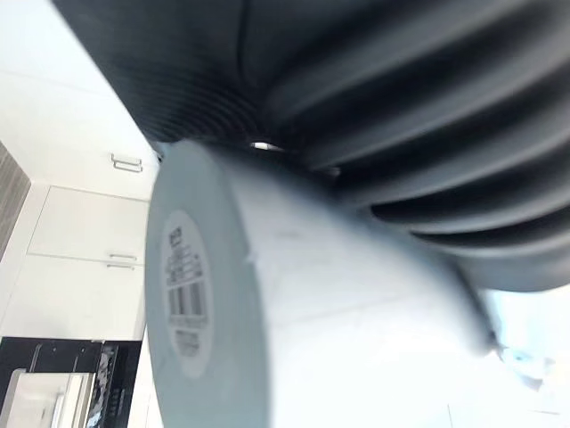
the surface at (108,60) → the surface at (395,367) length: 94 mm
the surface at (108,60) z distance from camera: 62 mm
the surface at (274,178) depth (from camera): 61 mm
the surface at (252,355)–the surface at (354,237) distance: 33 mm
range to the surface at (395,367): 59 mm
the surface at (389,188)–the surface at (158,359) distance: 88 mm
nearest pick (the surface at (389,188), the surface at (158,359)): the surface at (389,188)
